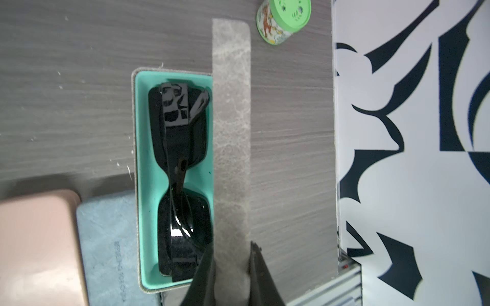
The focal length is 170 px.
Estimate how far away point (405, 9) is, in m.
0.319
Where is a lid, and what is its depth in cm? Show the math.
Position in the image: (291, 12)
Edge pixels: (272, 16), (309, 16)
Apparent size = 309 - 272 = 37 px
True size ≈ 5.6 cm
Depth = focal length · true size / apparent size = 170 · 5.6 / 37 = 25.7 cm
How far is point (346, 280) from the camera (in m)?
0.375
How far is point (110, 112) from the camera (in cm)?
20.8
